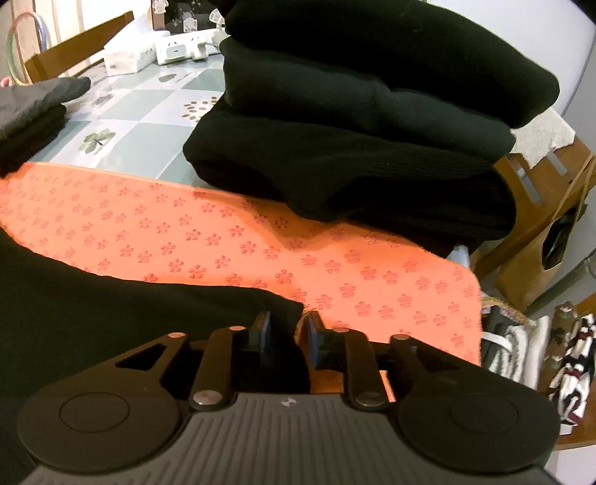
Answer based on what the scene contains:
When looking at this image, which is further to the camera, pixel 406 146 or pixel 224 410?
pixel 406 146

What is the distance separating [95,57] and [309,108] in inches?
33.88

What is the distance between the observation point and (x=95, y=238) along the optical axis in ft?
0.638

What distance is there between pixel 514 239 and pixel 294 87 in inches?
28.15

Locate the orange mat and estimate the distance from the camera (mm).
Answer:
(231, 238), 207 mm

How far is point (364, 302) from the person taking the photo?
0.186 metres

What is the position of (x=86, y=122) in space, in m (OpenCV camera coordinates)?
(-0.310, -0.197, 0.303)

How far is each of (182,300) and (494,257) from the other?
2.559 feet

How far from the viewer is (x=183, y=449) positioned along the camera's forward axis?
0.129 feet

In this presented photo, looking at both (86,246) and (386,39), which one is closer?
(386,39)

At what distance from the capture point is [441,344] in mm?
173

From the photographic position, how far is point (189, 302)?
0.166 metres

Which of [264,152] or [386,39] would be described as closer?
[386,39]

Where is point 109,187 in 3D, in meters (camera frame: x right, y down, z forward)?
(-0.179, -0.064, 0.227)

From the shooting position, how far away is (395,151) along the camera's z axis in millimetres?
146

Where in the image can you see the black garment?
(111,317)

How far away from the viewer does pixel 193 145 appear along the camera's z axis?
190mm

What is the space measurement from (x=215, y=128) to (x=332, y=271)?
132 millimetres

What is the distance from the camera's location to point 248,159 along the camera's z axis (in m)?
0.171
